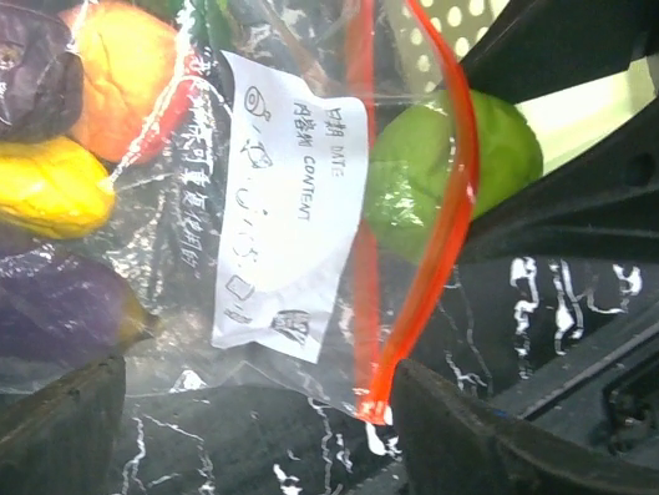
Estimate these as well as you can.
In standard image coordinates, is the x value of the bag at pixel 66,181 less than half the image width?
Answer:
yes
If this photo were rotated 180 degrees, which side would the purple eggplant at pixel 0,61 be on, right or left?
Answer:
right
